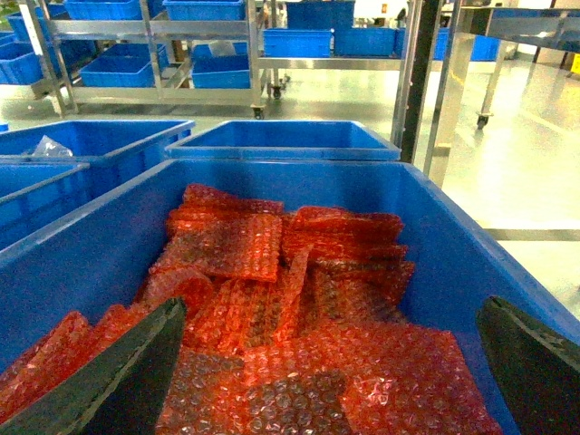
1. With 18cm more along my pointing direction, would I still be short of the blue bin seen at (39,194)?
Yes
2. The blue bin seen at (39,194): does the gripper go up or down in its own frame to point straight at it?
Down
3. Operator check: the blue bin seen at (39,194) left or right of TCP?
Left
